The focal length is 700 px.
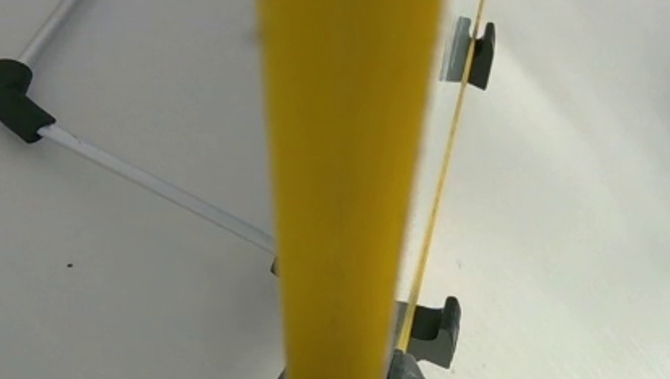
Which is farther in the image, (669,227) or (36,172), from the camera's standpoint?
(669,227)

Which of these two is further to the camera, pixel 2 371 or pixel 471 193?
pixel 471 193

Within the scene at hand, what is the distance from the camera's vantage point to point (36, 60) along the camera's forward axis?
22.2cm

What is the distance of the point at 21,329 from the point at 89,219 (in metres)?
0.04

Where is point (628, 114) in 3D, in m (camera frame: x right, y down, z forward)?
(0.191, -0.048, 0.456)

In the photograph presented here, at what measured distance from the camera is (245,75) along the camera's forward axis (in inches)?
10.66

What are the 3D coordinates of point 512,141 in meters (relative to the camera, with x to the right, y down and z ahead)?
(0.091, -0.024, 0.361)

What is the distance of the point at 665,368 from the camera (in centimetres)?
37.4

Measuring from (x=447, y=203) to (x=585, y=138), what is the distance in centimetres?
14.1

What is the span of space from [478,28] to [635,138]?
0.15 meters

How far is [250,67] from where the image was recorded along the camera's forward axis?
0.899 feet

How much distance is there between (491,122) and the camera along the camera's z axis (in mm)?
356

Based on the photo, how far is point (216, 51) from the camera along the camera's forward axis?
266 millimetres

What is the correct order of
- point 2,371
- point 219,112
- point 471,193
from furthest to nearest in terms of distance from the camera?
1. point 471,193
2. point 219,112
3. point 2,371

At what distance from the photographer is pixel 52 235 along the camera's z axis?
203 mm

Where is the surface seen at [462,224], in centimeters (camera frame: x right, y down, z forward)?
(5.7, 1.6, 31.2)

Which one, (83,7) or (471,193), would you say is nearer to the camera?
(83,7)

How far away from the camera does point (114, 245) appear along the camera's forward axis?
213 mm

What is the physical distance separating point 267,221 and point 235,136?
0.107 ft

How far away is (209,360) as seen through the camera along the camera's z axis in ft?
0.71

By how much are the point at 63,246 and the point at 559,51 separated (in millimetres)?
325

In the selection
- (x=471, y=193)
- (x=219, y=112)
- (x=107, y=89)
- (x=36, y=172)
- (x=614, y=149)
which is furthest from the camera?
(x=614, y=149)

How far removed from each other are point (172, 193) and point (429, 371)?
12.0 centimetres
